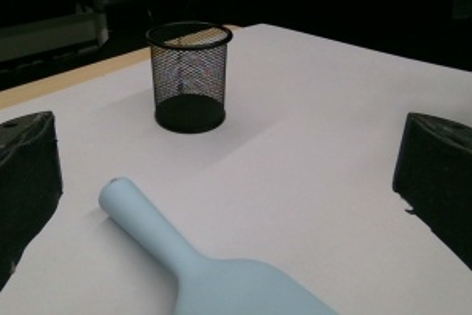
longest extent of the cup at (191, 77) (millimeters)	127
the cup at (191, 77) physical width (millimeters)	75
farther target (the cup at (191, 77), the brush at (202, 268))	cup
